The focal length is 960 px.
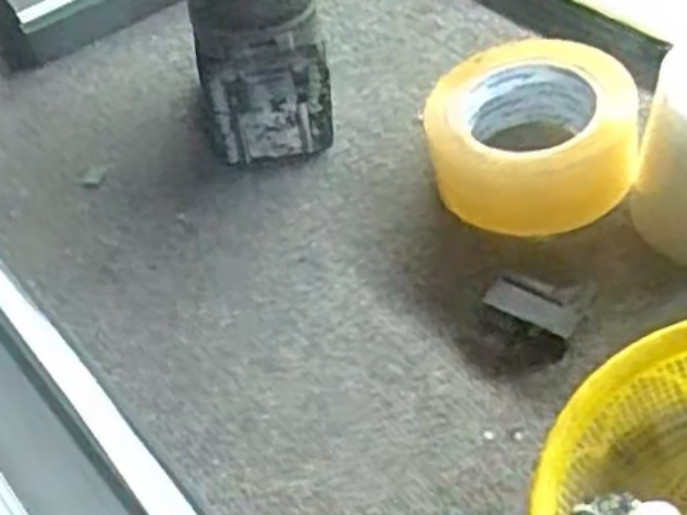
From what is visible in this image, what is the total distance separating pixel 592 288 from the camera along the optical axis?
20.38 inches

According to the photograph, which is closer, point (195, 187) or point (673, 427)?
point (673, 427)

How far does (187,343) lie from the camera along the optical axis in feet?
1.744

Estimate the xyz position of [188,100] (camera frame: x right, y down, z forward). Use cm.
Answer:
(-10.6, -10.8, 65.5)

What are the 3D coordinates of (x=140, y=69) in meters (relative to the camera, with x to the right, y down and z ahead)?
(-0.145, -0.134, 0.677)

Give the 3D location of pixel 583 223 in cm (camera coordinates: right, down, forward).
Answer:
(13.7, -1.9, 56.1)

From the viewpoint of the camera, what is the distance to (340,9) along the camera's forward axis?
0.723 m

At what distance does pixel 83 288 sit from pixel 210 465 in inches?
5.63

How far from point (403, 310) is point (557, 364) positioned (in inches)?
3.48

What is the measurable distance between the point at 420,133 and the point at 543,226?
0.357ft

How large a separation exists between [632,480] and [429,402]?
10.4 cm

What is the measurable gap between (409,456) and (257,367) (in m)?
0.095

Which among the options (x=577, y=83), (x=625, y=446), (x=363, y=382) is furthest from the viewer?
(x=577, y=83)

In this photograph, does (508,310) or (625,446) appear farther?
(508,310)

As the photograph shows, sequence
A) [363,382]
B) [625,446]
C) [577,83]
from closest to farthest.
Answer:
1. [625,446]
2. [363,382]
3. [577,83]

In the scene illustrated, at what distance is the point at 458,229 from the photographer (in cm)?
57.2

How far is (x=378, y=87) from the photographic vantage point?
658 millimetres

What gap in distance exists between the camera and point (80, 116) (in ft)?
2.136

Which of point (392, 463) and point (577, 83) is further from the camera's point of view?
point (577, 83)

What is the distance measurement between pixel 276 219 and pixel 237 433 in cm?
14.6

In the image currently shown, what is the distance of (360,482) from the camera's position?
0.476 meters

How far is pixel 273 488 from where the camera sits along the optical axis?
47.7cm

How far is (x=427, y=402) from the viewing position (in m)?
0.504
